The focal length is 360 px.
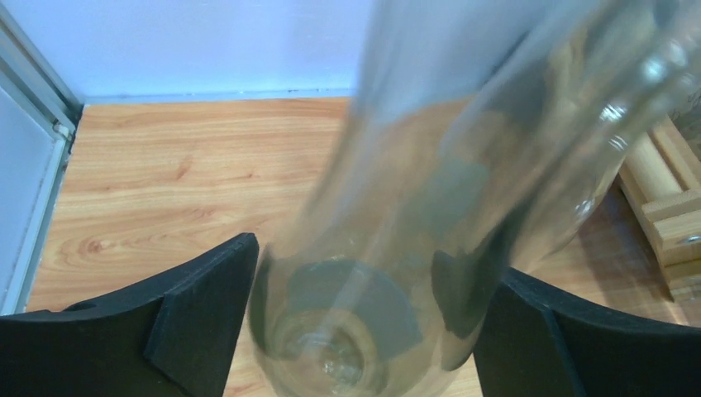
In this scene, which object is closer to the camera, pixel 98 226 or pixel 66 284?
pixel 66 284

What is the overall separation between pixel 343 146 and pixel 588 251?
24.5 cm

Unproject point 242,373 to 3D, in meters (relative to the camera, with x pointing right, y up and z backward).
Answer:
(-0.079, -0.118, -0.245)

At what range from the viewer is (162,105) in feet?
1.150

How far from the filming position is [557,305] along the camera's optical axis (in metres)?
0.083

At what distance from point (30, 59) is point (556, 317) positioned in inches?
16.99

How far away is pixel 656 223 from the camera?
152 millimetres

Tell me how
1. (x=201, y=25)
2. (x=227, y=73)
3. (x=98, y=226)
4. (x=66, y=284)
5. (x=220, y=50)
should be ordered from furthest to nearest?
(x=227, y=73)
(x=220, y=50)
(x=201, y=25)
(x=98, y=226)
(x=66, y=284)

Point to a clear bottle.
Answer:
(463,165)

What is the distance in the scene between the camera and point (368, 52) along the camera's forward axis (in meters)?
0.365

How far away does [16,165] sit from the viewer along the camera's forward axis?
32.0cm

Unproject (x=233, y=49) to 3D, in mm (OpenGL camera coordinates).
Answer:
(-119, 147, -341)

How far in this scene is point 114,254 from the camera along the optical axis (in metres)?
0.276

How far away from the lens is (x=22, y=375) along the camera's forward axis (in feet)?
0.166

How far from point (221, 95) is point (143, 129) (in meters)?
0.081

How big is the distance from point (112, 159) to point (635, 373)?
0.376 meters

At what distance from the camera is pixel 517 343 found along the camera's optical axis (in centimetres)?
9.2

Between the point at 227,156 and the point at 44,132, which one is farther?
the point at 44,132
